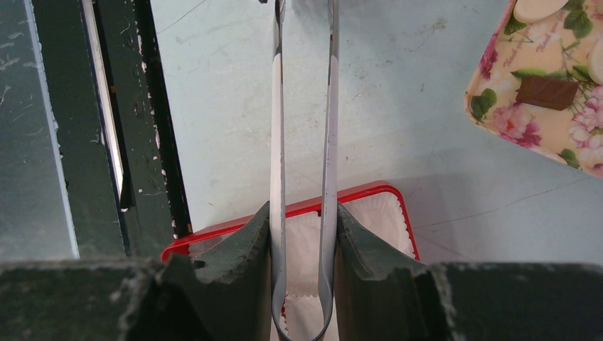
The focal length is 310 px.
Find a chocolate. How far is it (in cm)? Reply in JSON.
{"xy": [545, 91], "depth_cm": 23.5}
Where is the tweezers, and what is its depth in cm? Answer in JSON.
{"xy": [331, 218], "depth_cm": 11.5}
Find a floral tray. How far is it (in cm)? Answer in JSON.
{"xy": [543, 47], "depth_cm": 24.7}
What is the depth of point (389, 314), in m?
0.050
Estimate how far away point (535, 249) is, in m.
0.257
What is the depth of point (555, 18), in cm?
24.5
